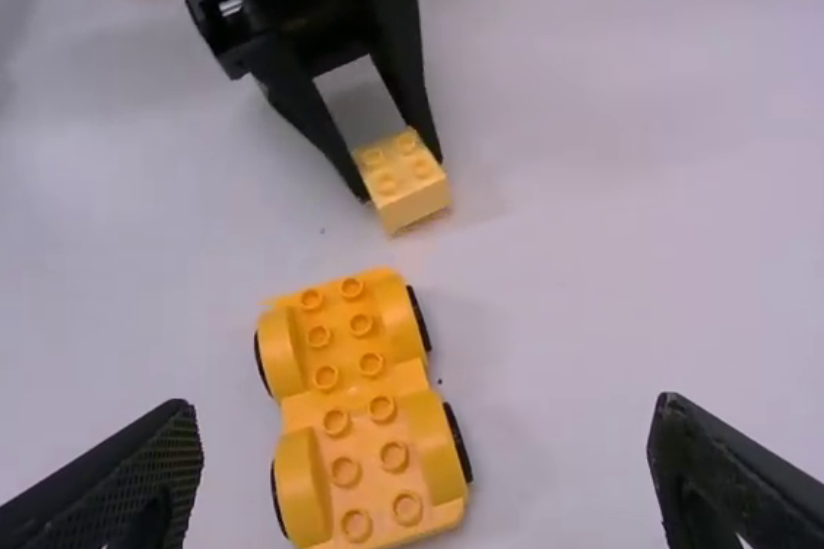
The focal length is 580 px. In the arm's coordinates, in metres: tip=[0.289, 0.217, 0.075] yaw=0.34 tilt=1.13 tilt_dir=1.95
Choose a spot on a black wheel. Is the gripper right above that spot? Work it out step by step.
Black wheel: at (450, 415)
Going straight down, the gripper lands at: (450, 535)
Gap right in the image ≈ 0.002 m
Gap up in the image ≈ 0.034 m
Image right, in the arm's axes = (cos(yaw), sin(yaw)) = (cos(0.34), sin(0.34)) = (0.943, 0.333)
Image up, in the arm's axes = (-sin(yaw), cos(yaw)) = (-0.333, 0.943)
Move = gap right × image right + gap up × image up = 0.002 × (0.943, 0.333) + 0.034 × (-0.333, 0.943) = (-0.009, 0.033) m
Goal = tip + move = (0.289, 0.217) + (-0.009, 0.033) = (0.280, 0.250) m
Distance to move = √((-0.009)² + 0.033²) = 0.034 m
Lined up (within 0.02 m)? 0.034 ≥ 0.02, so no
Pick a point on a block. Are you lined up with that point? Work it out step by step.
Block: at (405, 181)
Going straight down, the gripper lands at: (450, 535)
Gap right in the image ≈ -0.013 m
Gap up in the image ≈ 0.131 m
Image right, in the arm's axes = (cos(yaw), sin(yaw)) = (cos(0.34), sin(0.34)) = (0.943, 0.333)
Image up, in the arm's axes = (-sin(yaw), cos(yaw)) = (-0.333, 0.943)
Move = gap right × image right + gap up × image up = -0.013 × (0.943, 0.333) + 0.131 × (-0.333, 0.943) = (-0.056, 0.119) m
Goal = tip + move = (0.289, 0.217) + (-0.056, 0.119) = (0.233, 0.336) m
Distance to move = √((-0.056)² + 0.119²) = 0.132 m
Lined up (within 0.02 m)? 0.132 ≥ 0.02, so no
